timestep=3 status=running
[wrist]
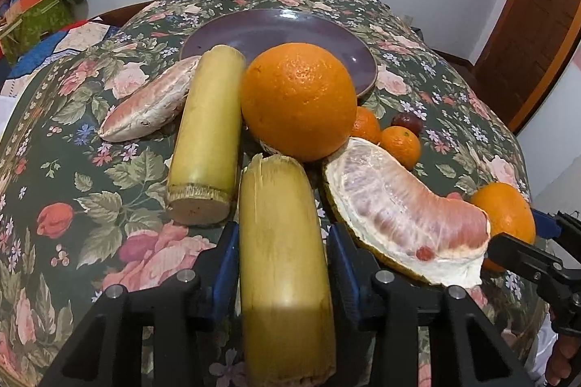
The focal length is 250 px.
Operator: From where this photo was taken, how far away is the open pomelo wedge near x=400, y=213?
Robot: 11.7 centimetres
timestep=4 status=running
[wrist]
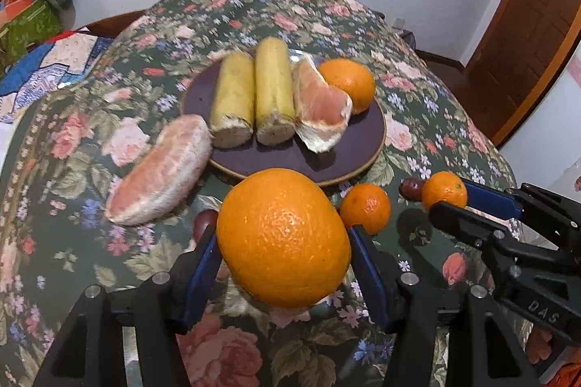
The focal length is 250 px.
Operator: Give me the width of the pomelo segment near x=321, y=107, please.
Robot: 4.4 centimetres
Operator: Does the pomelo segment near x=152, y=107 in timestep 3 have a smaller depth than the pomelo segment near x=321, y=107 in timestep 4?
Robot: yes
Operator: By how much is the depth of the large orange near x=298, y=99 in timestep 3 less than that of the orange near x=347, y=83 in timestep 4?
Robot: 10.0 centimetres
